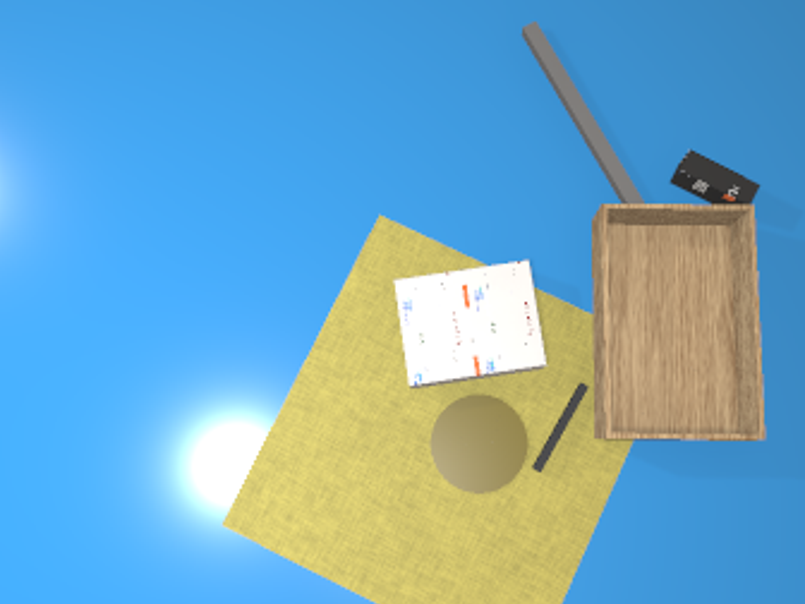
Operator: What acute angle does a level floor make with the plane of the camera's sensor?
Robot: about 10 degrees
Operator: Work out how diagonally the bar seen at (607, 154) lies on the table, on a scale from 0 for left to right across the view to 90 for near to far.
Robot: about 62 degrees
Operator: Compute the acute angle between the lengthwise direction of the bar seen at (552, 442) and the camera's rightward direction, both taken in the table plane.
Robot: about 59 degrees
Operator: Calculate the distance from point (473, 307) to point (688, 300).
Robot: about 23 cm
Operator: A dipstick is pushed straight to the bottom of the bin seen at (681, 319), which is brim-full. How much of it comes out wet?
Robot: about 6 cm
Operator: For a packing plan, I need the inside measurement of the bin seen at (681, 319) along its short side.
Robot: about 14 cm
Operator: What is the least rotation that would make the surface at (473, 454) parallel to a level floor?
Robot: about 0 degrees
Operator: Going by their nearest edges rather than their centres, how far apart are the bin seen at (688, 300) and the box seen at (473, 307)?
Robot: about 5 cm
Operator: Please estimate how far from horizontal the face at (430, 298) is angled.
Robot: about 0 degrees
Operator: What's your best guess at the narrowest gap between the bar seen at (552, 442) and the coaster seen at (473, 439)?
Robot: about 1 cm
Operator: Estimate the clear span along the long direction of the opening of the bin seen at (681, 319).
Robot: about 22 cm
